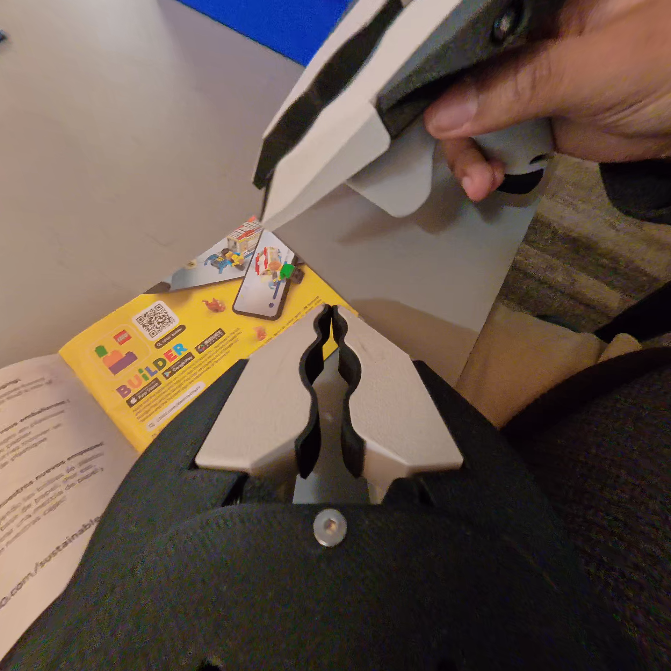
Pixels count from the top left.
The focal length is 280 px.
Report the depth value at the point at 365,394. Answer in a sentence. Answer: The depth is 8.3cm.
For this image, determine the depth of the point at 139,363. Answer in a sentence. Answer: It's about 15.5cm away.
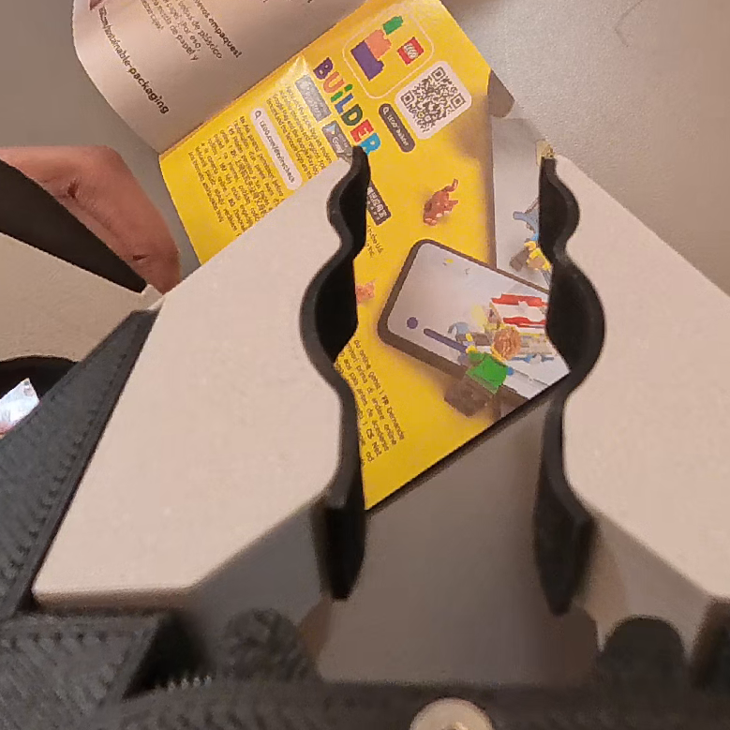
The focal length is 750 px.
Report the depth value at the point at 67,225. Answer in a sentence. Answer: The depth is 16.8cm.
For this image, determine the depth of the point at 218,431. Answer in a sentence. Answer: It's about 8.2cm away.
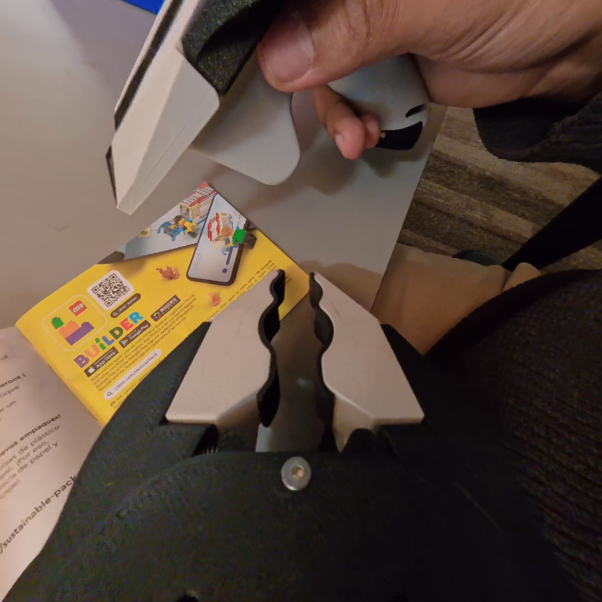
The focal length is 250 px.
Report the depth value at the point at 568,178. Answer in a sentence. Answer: The depth is 107.0cm.
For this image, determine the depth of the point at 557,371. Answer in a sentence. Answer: It's about 12.0cm away.
